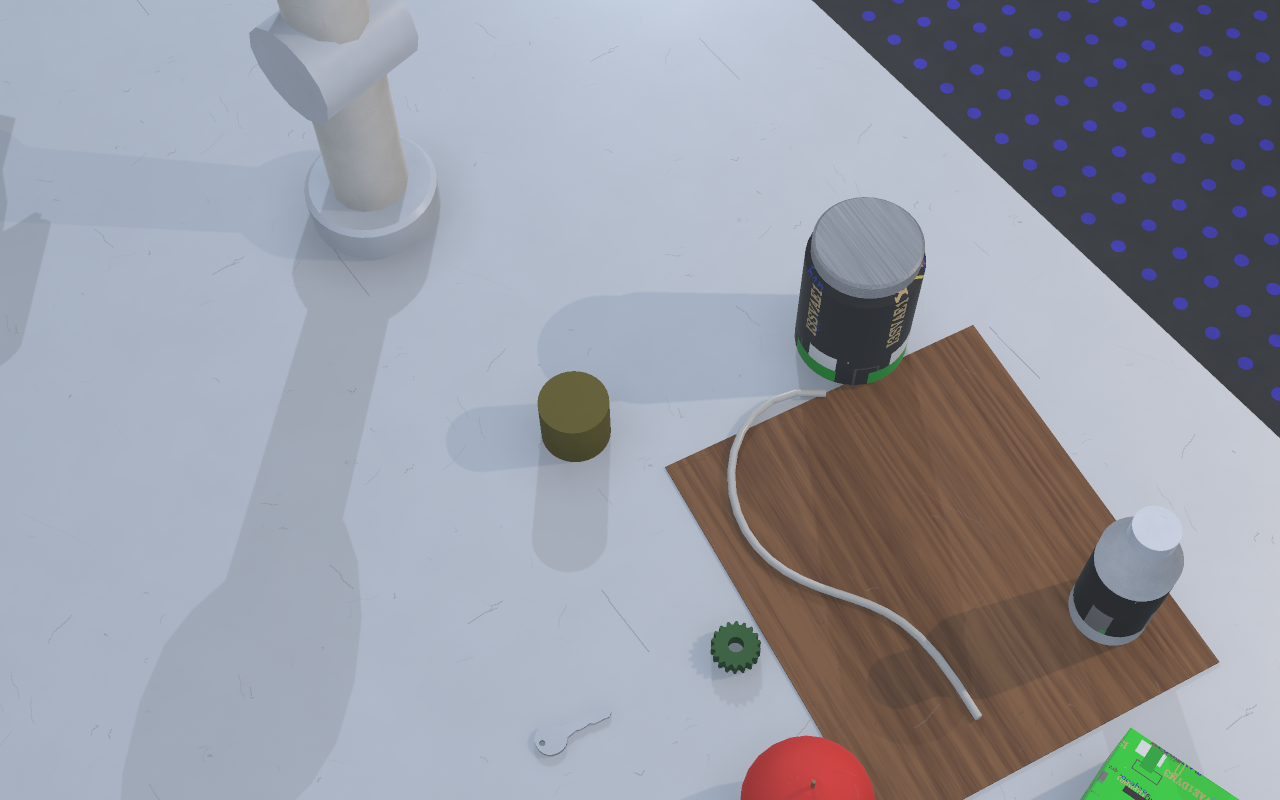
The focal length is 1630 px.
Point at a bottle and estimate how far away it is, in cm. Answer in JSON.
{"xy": [1128, 576], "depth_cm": 99.9}
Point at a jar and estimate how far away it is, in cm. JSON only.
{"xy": [859, 290], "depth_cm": 107.3}
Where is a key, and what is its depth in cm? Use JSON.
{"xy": [561, 734], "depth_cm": 104.9}
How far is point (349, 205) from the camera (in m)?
1.216
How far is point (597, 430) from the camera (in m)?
1.124
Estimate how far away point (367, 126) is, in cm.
114.0
